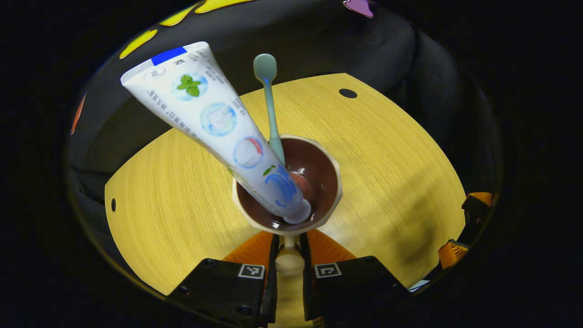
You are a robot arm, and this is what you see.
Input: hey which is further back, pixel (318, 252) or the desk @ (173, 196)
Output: desk @ (173, 196)
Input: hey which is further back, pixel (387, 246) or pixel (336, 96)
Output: pixel (336, 96)
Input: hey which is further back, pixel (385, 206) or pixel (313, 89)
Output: pixel (313, 89)
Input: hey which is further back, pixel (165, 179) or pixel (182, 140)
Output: pixel (182, 140)
